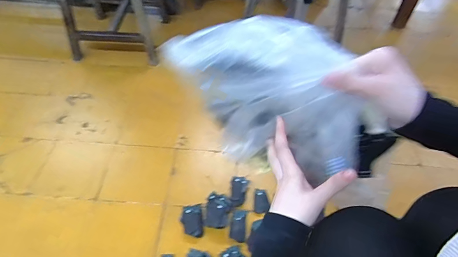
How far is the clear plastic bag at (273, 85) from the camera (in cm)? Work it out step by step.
Edges: (163, 57), (354, 57)
Real span ≈ 26.1 cm
Span in pixels = 354 - 163 = 191 px
Focal length ≈ 310 px
Distance = focal length × real span / span in pixels = 310 × 26.1 / 191 = 42.4 cm
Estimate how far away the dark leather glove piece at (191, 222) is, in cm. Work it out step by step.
Edges: (197, 204), (197, 237)
Real span ≈ 9.1 cm
Span in pixels = 237 - 204 = 33 px
Distance = focal length × real span / span in pixels = 310 × 9.1 / 33 = 85.5 cm
